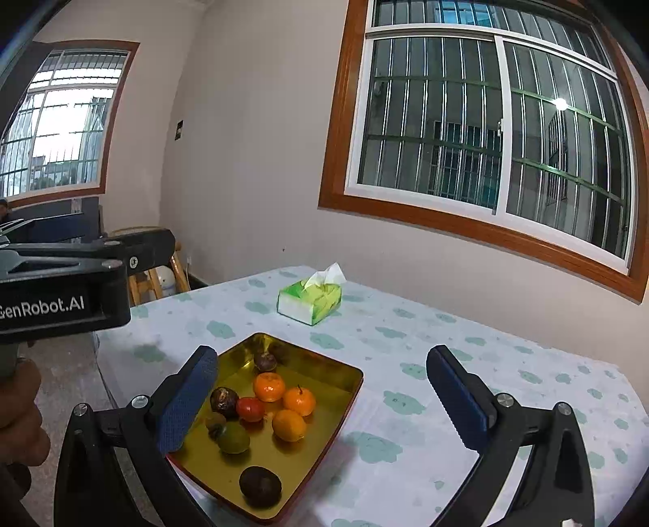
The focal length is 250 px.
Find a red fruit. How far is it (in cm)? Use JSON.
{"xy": [251, 410], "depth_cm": 24.7}
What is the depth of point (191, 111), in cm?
169.9
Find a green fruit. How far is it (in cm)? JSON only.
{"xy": [233, 440], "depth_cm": 19.9}
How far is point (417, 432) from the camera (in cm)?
26.1
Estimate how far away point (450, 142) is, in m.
0.89
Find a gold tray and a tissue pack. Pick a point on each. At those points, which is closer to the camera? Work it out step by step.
Gold tray: at (334, 383), depth ≈ 33.5 cm
Tissue pack: at (307, 300), depth ≈ 50.7 cm
Compare the depths: 33.5 < 50.7
Closer: gold tray
